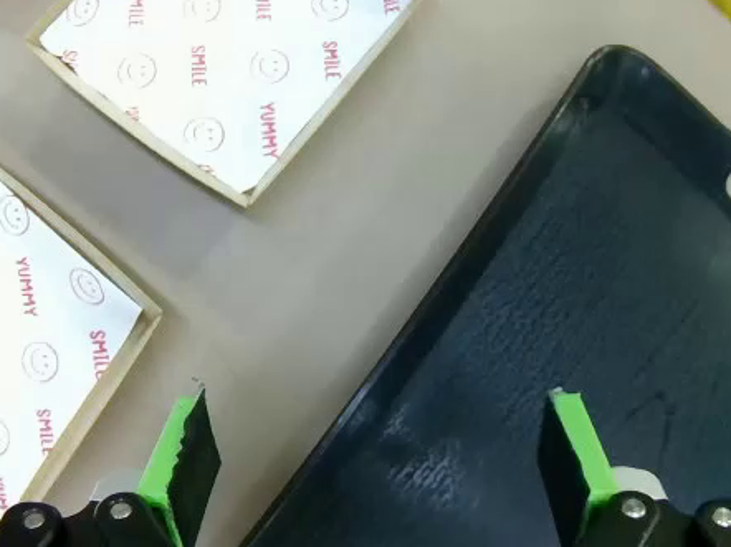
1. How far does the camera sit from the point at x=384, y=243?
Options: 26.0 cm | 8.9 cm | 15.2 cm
26.0 cm
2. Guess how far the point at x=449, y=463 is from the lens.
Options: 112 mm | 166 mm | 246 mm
246 mm
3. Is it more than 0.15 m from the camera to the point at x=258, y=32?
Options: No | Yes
Yes
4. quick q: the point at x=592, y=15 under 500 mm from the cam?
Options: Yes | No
Yes
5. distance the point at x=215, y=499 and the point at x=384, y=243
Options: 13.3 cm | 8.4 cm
13.3 cm
